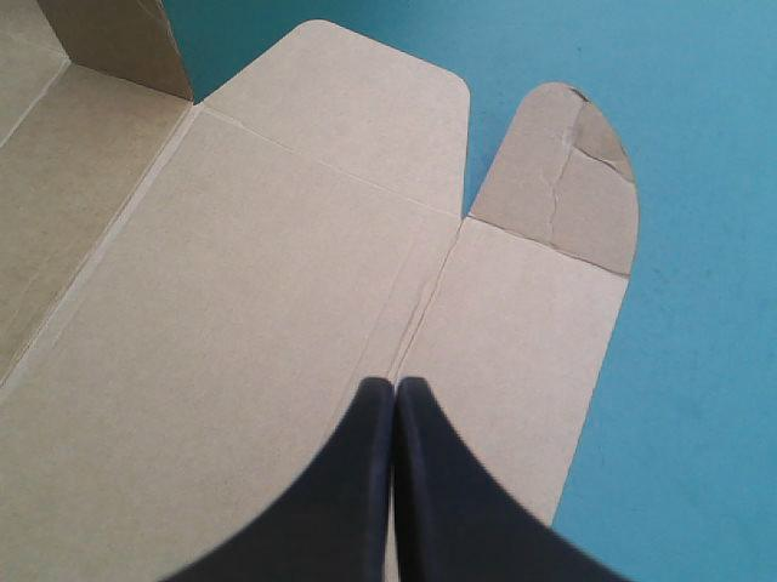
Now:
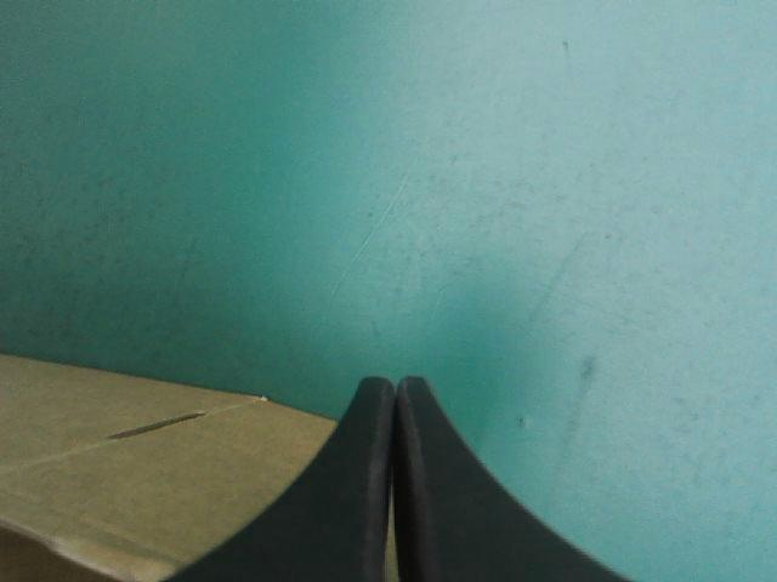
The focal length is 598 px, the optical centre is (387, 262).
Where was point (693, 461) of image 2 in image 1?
[667, 310]
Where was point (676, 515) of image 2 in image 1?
[656, 348]
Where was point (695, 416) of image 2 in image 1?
[666, 278]
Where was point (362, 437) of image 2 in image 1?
on the gripper
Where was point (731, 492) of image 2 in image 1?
[696, 334]
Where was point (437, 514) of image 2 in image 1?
on the gripper
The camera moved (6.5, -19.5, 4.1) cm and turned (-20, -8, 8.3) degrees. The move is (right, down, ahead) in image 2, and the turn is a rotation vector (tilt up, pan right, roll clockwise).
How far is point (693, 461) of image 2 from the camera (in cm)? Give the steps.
In image 1: (667, 310)
Lens distortion: small
With the camera's turn undone = (667, 310) rotated by (20, 8, -8.3) degrees = (783, 38)
Parallax in y = 38 − 461 = -423 px
Pixels from centre = 38 − 262 = -224 px
Depth = (focal length × move down − pixels from centre × move ahead) ÷ parallax = (598 × (-19.5) − (-224) × 4.1) ÷ (-423) = (-11661 − (-918.4)) ÷ (-423) = -10742.6 ÷ (-423) = 25.4 cm
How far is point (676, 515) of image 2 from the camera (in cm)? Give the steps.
In image 1: (656, 348)
Lens distortion: small
With the camera's turn undone = (656, 348) rotated by (20, 8, -8.3) degrees = (767, 85)
Parallax in y = 85 − 515 = -430 px
Pixels from centre = 85 − 262 = -177 px
Depth = (focal length × move down − pixels from centre × move ahead) ÷ parallax = (598 × (-19.5) − (-177) × 4.1) ÷ (-430) = (-11661 − (-725.7)) ÷ (-430) = -10935.3 ÷ (-430) = 25.4 cm
